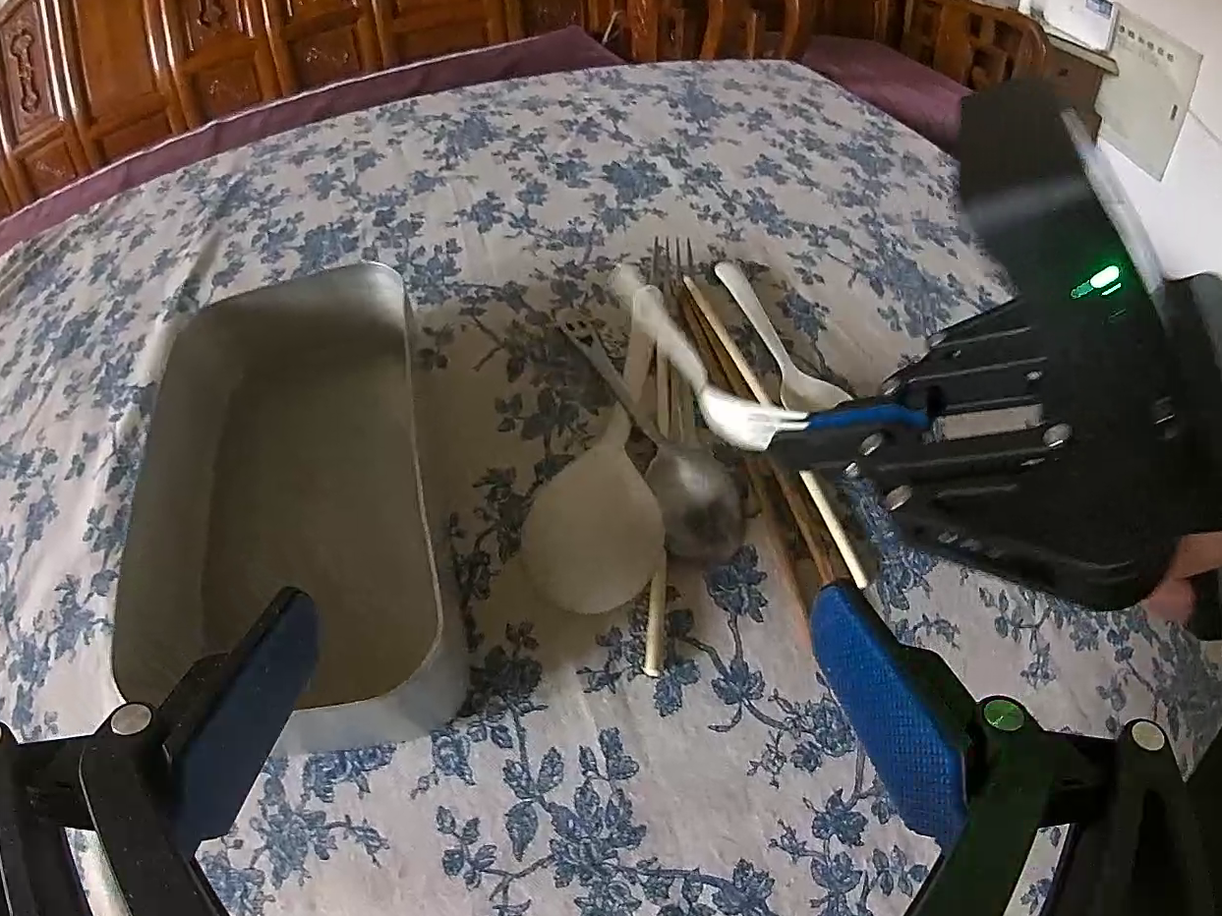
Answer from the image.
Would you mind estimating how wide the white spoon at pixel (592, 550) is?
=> 59 millimetres
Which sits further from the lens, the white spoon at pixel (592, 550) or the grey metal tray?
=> the grey metal tray
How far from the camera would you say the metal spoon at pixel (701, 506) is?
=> 246 millimetres
